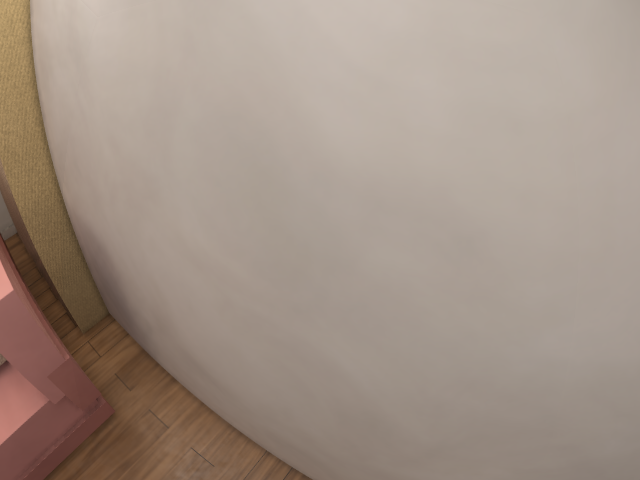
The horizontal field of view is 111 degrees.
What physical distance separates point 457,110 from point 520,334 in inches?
10.48

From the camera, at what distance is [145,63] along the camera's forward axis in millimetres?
432

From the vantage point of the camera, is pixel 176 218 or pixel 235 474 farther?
pixel 235 474

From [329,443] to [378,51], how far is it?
36.63 inches

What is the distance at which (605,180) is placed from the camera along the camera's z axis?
20.9cm

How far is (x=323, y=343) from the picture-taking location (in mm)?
548

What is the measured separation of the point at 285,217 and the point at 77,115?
2.308 feet

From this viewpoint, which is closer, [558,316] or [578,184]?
[578,184]

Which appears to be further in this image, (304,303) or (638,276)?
(304,303)

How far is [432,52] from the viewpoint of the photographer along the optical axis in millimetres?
242

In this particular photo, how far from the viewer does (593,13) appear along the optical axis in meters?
0.148

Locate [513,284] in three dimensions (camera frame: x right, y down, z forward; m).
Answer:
(0.207, 0.048, 0.309)

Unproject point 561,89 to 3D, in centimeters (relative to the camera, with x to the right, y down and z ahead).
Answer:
(19.6, -12.2, 19.8)

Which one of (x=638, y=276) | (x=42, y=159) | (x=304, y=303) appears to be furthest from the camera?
(x=42, y=159)

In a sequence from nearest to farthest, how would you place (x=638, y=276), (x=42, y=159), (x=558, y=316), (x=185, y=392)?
(x=638, y=276) → (x=558, y=316) → (x=42, y=159) → (x=185, y=392)

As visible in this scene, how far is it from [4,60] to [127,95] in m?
0.773

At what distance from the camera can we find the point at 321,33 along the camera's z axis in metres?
0.282

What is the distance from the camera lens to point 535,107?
21.9cm

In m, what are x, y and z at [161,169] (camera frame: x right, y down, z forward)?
(-0.291, -0.130, 0.549)

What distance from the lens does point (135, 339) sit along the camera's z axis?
1528mm

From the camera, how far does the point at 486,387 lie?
1.317 feet

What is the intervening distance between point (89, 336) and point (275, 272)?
5.377 ft

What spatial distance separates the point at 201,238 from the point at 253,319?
190 mm
